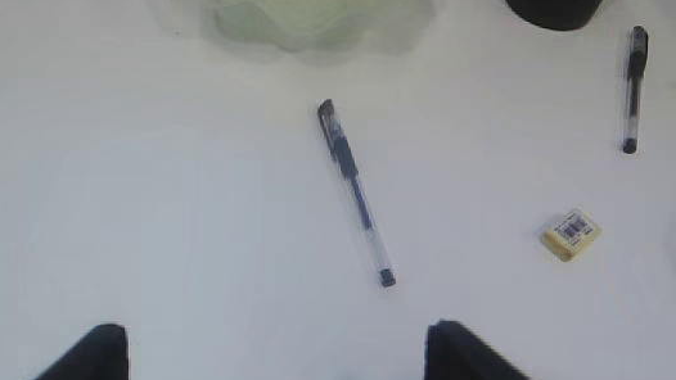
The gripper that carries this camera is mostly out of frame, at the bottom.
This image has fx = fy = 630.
In image terms, is the small eraser seen at column 575, row 231 left of the end effector? Answer: Nope
What is the depth gap between the gripper fingertips and the small eraser seen at column 575, row 231, along the approach direction only? A rough figure will do. Write numbers in words. Answer: Two hundred seventy-six millimetres
